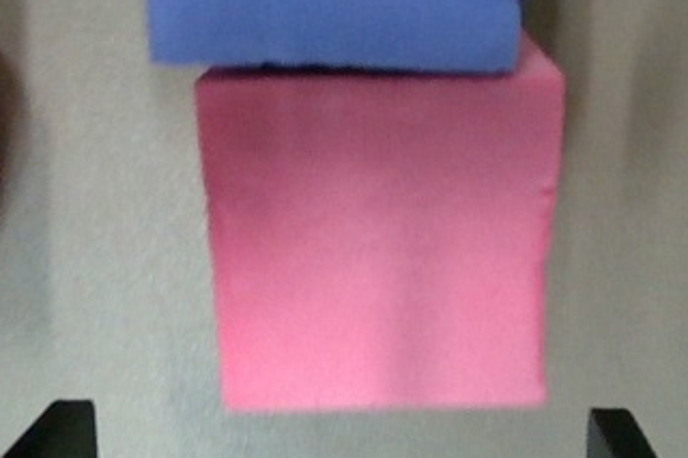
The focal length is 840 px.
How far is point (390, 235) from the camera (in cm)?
13.8
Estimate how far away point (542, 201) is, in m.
0.136
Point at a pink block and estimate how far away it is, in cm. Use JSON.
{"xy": [381, 203], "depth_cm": 13.6}
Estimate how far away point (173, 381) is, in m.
0.212
